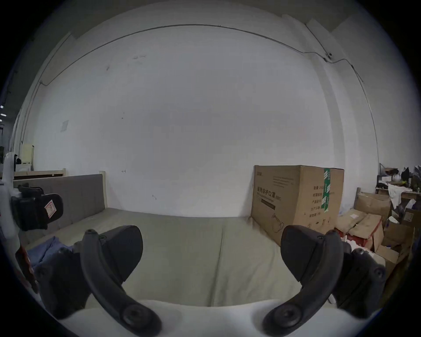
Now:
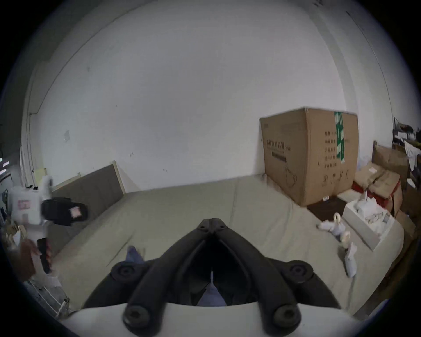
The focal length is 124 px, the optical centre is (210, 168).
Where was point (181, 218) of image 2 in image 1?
[168, 249]
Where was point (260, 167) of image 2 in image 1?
[247, 210]
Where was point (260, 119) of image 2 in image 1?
[255, 166]
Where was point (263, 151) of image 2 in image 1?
[252, 196]
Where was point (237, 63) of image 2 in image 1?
[244, 110]
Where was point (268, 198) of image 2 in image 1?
[254, 241]
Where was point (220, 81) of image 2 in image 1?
[225, 123]
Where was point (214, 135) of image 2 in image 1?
[210, 174]
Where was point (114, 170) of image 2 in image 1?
[101, 181]
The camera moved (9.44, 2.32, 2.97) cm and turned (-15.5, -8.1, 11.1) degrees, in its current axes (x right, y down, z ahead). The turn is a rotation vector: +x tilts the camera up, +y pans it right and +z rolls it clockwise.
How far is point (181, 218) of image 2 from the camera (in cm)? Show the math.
Match in image 1: (168, 249)
Lens distortion: too large to triangulate
Estimated depth ≈ 65.5 cm
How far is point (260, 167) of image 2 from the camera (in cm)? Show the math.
Match in image 1: (247, 210)
Lens distortion: small
Corrected for the turn = (247, 210) rotated by (15.5, 8.1, -11.1) degrees = (269, 167)
Parallax in x = 269 - 260 = 9 px, too small to triangulate
Estimated depth ≈ 110.2 cm
